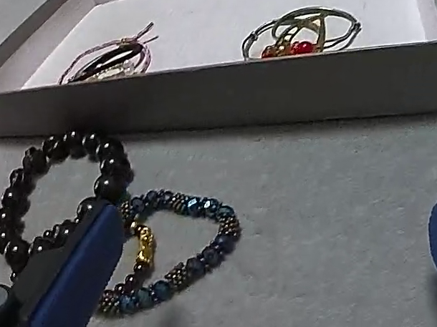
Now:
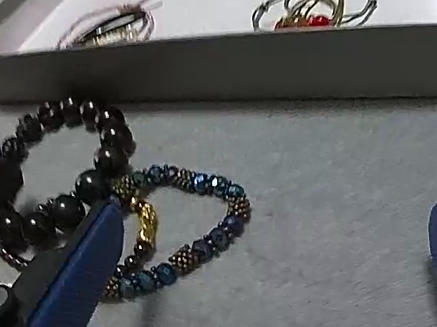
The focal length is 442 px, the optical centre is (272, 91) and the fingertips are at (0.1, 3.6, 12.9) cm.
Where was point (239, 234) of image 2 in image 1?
[230, 251]
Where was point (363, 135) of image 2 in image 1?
[347, 153]
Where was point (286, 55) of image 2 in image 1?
[274, 81]
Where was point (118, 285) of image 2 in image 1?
[119, 301]
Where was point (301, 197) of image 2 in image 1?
[288, 214]
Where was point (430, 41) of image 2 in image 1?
[407, 61]
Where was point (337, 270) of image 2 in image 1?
[322, 281]
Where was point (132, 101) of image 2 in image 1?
[131, 131]
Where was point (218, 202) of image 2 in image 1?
[210, 222]
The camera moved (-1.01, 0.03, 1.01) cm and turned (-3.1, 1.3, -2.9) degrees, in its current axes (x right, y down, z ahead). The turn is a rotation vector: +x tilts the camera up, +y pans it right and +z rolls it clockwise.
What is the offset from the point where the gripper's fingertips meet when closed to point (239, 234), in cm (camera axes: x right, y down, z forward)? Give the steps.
In image 1: (230, 251)
Lens distortion: small
Corrected for the turn = (230, 251) rotated by (3.1, -1.3, 2.9) degrees = (213, 222)
Parallax in x = 213 - 239 = -26 px
Pixels from centre = 213 - 272 = -59 px
Depth = (focal length * move right - pixels from centre * move ahead) / parallax = (442 * (-1.01) - (-59) * 1.01) / (-26) = (-446.42 - (-59.59)) / (-26) = -386.83 / (-26) = 14.9 cm
Right of the camera: about -1.1 cm
Down from the camera: about 5.0 cm
Offset = (right, down, depth) - fingertips = (-1.1, 5.0, 14.9) - (0.1, 3.6, 12.9) = (-1.2, 1.4, 2.0) cm
Is that point where the fingertips would close? maybe
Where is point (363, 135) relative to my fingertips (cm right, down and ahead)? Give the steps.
In image 1: (347, 153)
Lens distortion: small
Corrected for the turn = (347, 153) rotated by (3.1, -1.3, 2.9) degrees = (334, 132)
Parallax in x = 334 - 363 = -29 px
Pixels from centre = 334 - 272 = 62 px
Depth = (focal length * move right - pixels from centre * move ahead) / parallax = (442 * (-1.01) - 62 * 1.01) / (-29) = (-446.42 - 62.62) / (-29) = -509.04 / (-29) = 17.6 cm
Right of the camera = (x - centre x) * depth / focal length = (363 - 272) * 17.6 / 442 = 3.6 cm
Down from the camera = (y - centre y) * depth / focal length = (135 - 91) * 17.6 / 442 = 1.8 cm
Offset = (right, down, depth) - fingertips = (3.6, 1.8, 17.6) - (0.1, 3.6, 12.9) = (3.5, -1.8, 4.7) cm
Is that point where the fingertips would close? no
